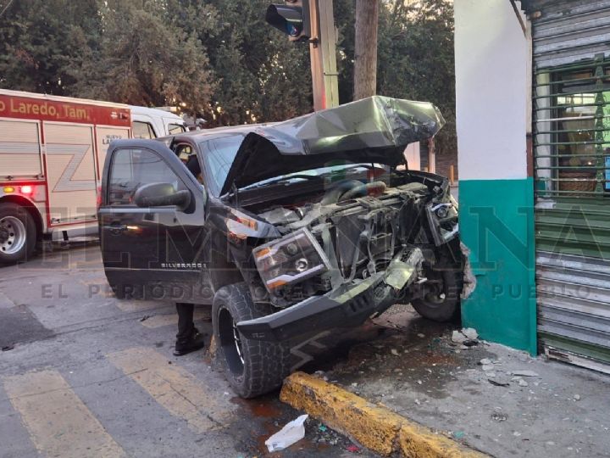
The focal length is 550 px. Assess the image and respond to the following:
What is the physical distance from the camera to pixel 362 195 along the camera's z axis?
4.67 meters

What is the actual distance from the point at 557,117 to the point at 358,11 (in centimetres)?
580

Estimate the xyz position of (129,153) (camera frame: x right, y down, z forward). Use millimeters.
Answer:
(-1846, -797, 5868)

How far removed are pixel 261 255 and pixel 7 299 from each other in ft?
17.2

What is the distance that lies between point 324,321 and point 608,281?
196cm

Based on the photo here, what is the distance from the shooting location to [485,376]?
4.05 metres

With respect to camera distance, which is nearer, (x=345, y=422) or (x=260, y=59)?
(x=345, y=422)

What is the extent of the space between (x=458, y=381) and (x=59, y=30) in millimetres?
16321

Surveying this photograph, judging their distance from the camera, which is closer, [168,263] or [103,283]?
[168,263]

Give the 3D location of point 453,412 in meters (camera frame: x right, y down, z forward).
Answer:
(0.96, 1.18, 3.55)

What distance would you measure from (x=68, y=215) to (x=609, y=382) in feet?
33.2

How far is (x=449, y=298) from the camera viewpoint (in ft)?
16.4

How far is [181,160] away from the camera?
523 centimetres

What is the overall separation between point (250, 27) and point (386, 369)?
1515 centimetres

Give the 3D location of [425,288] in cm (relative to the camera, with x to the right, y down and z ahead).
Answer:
(107, 53, 489)

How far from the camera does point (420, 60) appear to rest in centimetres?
2082

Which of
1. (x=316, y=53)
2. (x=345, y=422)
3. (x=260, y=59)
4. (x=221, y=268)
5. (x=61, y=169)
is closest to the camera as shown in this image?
(x=345, y=422)

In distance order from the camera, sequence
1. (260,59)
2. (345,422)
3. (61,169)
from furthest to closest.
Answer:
1. (260,59)
2. (61,169)
3. (345,422)

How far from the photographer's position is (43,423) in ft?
13.2

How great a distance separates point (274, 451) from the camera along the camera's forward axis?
11.5 ft

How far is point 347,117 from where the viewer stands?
414 cm

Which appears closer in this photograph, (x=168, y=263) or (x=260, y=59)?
(x=168, y=263)

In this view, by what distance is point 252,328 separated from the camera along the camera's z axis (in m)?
3.77
